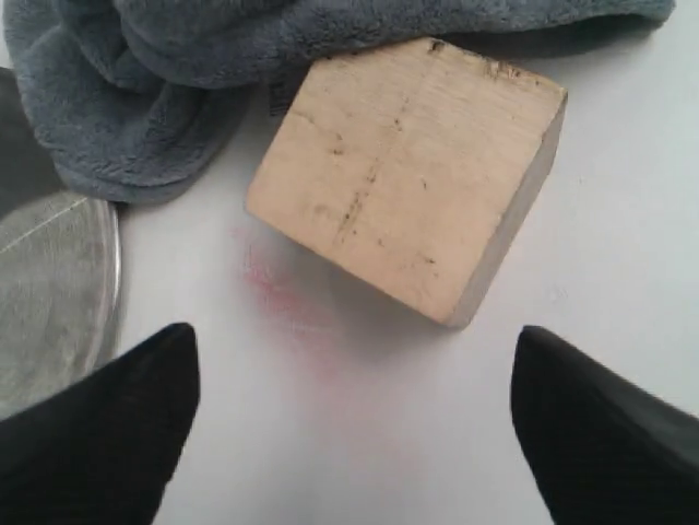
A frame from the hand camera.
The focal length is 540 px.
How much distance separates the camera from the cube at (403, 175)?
17 centimeters
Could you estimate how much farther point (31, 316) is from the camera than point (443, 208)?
14 centimeters
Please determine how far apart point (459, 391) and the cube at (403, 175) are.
11 centimeters
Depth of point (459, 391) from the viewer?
23 centimeters
